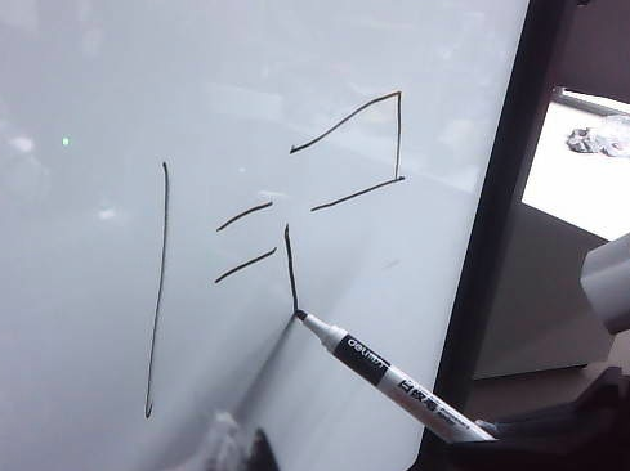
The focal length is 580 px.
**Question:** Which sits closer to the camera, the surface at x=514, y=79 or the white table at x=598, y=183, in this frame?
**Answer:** surface at x=514, y=79

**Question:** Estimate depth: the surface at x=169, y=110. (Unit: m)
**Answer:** 0.219

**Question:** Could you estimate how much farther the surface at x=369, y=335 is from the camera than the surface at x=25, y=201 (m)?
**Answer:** 0.209

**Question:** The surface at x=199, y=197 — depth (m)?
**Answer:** 0.247

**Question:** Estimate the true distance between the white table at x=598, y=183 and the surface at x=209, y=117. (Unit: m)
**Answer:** 0.956

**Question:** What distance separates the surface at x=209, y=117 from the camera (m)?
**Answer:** 0.233

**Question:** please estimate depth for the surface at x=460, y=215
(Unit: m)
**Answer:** 0.431

